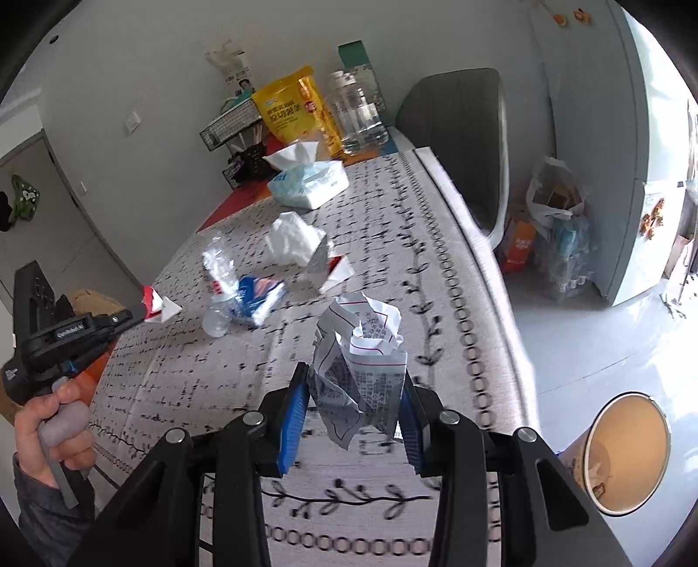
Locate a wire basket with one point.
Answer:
(229,124)

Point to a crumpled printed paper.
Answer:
[360, 366]

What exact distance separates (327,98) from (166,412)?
0.73 metres

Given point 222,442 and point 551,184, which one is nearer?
point 222,442

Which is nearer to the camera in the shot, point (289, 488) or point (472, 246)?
point (289, 488)

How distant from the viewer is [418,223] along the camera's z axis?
0.30 m

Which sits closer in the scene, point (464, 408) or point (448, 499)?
point (448, 499)

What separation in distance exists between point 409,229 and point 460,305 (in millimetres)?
129

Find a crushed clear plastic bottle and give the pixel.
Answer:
(218,283)

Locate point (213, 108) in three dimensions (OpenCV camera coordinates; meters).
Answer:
(-0.562, -0.794, 0.800)

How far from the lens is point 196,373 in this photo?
257 millimetres

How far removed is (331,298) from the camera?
0.861 ft

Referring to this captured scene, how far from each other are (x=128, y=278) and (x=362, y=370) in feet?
7.02

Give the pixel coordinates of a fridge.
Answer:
(619, 131)

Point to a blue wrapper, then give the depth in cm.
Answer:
(257, 294), 28.6 cm

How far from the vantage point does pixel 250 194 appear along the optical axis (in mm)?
738

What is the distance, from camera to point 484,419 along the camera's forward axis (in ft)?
0.44

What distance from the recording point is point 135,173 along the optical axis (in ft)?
3.16

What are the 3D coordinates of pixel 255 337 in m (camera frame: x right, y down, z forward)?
(-0.096, 0.039, 0.262)

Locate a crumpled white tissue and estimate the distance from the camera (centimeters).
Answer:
(292, 237), 29.4 centimeters

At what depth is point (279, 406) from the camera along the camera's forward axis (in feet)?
0.28

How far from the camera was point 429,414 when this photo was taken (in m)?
0.08

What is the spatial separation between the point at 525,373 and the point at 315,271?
212 millimetres
